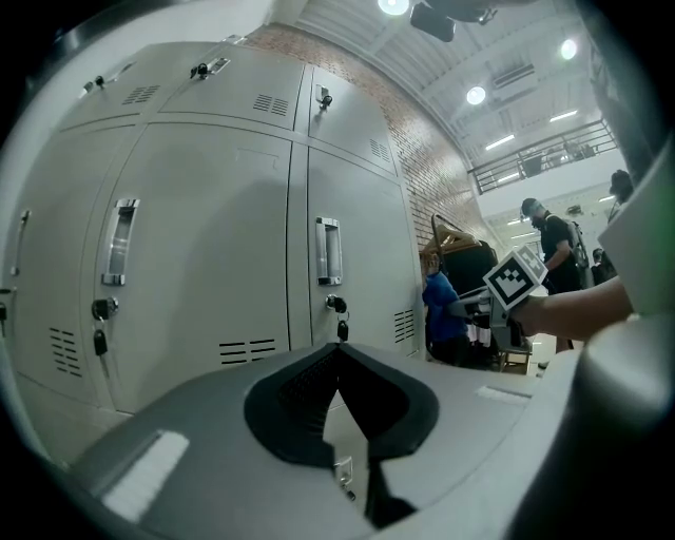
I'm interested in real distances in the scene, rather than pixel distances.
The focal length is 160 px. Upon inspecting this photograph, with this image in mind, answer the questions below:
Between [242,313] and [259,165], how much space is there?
0.211m

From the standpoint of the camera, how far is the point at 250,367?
6.5 centimetres

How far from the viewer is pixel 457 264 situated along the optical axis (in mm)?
1041

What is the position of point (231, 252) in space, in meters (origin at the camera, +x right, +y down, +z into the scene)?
(-0.128, -0.019, 0.170)

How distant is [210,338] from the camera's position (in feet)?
0.473

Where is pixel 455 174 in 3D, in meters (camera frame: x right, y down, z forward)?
(2.655, -2.127, 2.827)

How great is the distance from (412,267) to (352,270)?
178mm

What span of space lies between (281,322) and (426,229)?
189.5 centimetres

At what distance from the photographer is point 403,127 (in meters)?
1.973

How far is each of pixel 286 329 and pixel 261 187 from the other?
198mm

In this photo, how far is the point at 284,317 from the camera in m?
0.193

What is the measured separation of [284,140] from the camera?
0.740 ft

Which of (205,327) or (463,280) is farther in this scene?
(463,280)

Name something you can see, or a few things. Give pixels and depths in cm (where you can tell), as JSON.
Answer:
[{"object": "person", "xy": [548, 237]}, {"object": "cloth", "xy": [440, 307], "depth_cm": 29.4}]

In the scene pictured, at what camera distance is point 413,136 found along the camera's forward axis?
2.086 m

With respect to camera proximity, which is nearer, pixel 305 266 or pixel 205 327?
pixel 205 327

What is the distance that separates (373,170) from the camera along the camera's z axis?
33.7 centimetres
